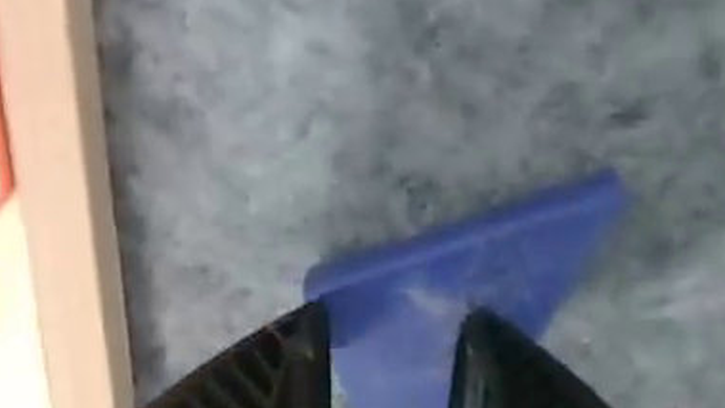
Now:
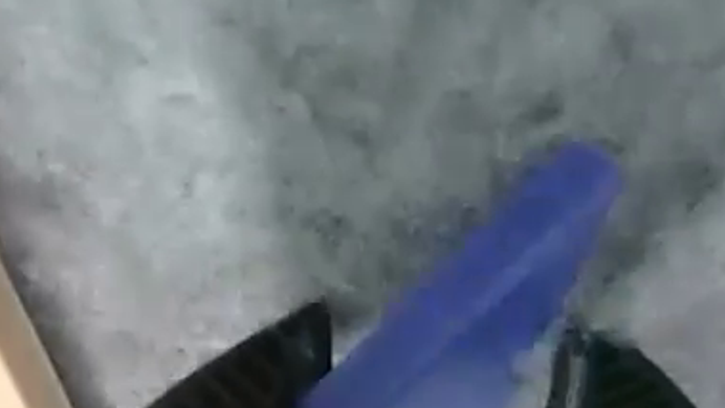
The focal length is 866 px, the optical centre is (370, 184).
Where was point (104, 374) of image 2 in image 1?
[165, 305]
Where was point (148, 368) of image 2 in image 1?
[212, 305]
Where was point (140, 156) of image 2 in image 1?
[269, 94]
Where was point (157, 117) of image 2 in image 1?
[296, 61]
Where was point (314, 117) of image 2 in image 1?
[435, 85]
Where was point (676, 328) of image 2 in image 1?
[703, 338]
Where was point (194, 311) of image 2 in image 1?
[273, 253]
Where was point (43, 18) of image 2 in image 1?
out of view
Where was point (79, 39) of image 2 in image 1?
out of view
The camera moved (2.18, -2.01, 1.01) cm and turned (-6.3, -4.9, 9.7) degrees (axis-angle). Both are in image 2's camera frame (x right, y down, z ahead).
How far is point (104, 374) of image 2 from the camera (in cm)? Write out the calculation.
In image 1: (165, 305)
Lens distortion: small
With the camera's turn undone = (165, 305) rotated by (6.3, 4.9, -9.7) degrees = (258, 234)
Disparity in x = 258 - 104 = 154 px
Pixels from centre = 258 - 370 = -112 px
Depth = (focal length · move right - pixels from centre · move ahead) / disparity = (866 · 2.18 - (-112) · 1.01) / 154 = (1887.88 - (-113.12)) / 154 = 2001 / 154 = 13.0 cm
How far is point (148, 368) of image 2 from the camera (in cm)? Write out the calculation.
In image 1: (212, 305)
Lens distortion: small
With the camera's turn undone = (212, 305) rotated by (6.3, 4.9, -9.7) degrees = (303, 227)
Disparity in x = 303 - 148 = 155 px
Pixels from centre = 303 - 370 = -67 px
Depth = (focal length · move right - pixels from centre · move ahead) / disparity = (866 · 2.18 - (-67) · 1.01) / 155 = (1887.88 - (-67.67)) / 155 = 1955.55 / 155 = 12.6 cm
